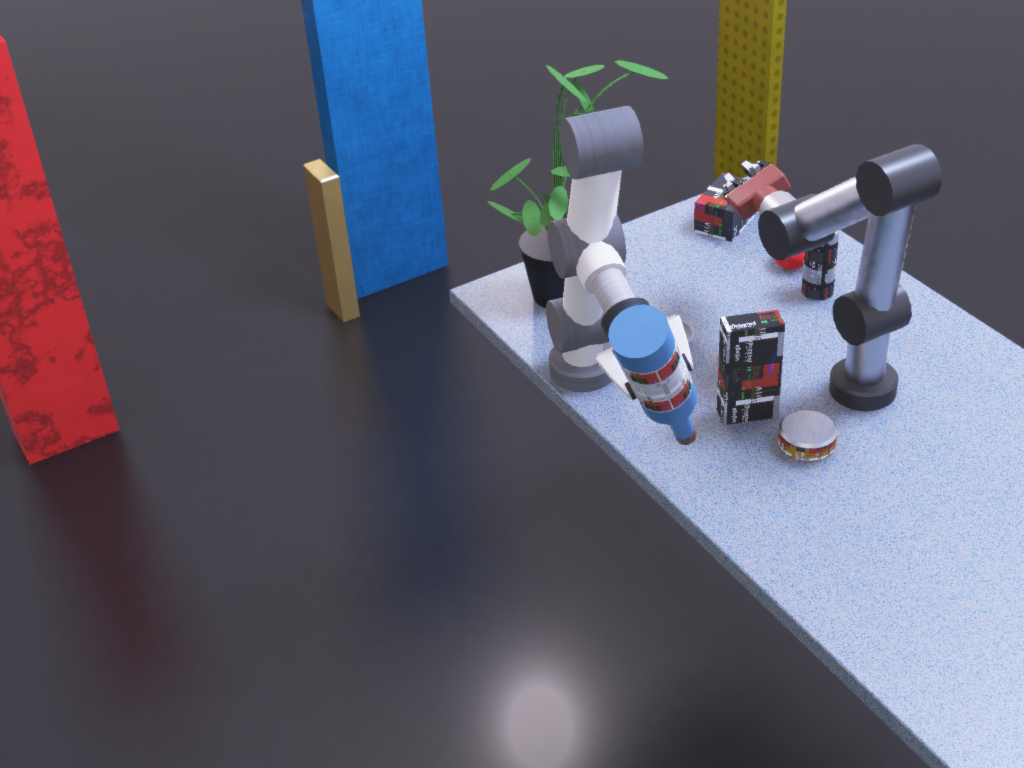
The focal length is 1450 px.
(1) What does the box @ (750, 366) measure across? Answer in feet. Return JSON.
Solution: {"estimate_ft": 0.3}
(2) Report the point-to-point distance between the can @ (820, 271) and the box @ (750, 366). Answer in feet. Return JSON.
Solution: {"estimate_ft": 1.1}
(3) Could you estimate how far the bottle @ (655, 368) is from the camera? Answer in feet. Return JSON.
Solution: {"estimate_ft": 5.9}
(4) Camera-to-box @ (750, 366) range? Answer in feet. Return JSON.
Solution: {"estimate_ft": 7.0}
